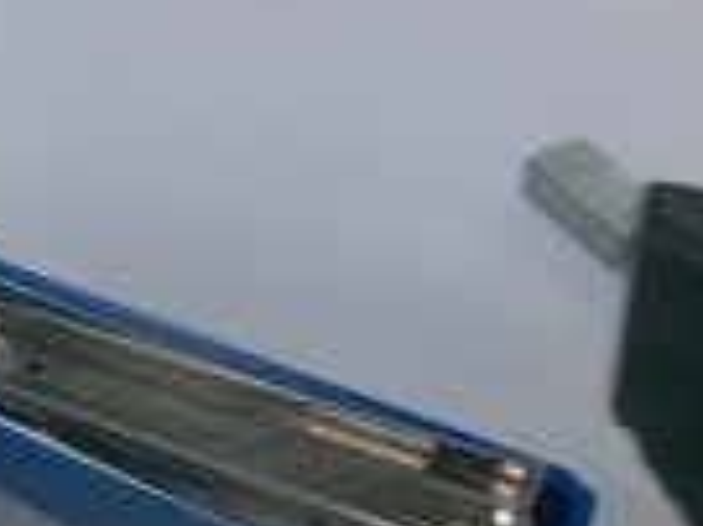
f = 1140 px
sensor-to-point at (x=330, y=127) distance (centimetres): 22.4
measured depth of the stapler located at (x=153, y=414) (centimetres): 13.3
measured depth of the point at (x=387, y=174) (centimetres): 21.6
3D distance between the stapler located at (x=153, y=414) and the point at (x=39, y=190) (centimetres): 8.9
